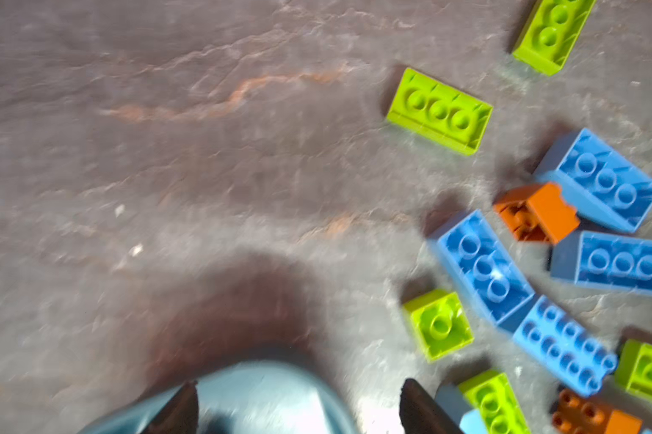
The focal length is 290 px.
Which side of centre, left or right, is the only one the small green brick at [434, 312] is present in? -> right
Suppose two copies of the orange-brown brick at [538, 217] slid sideways at the same speed in opposite directions. Which way, left or right, is the one that exits the photo first going? -> right
From the camera's view, which way should the gripper move to reach the orange-brown brick at [538, 217]: right or left? -> right
Cropping away the upper part of the picture bit by bit, which of the small green brick at [434, 312] or the orange-brown brick at [538, 217] is the last to remain? -> the small green brick
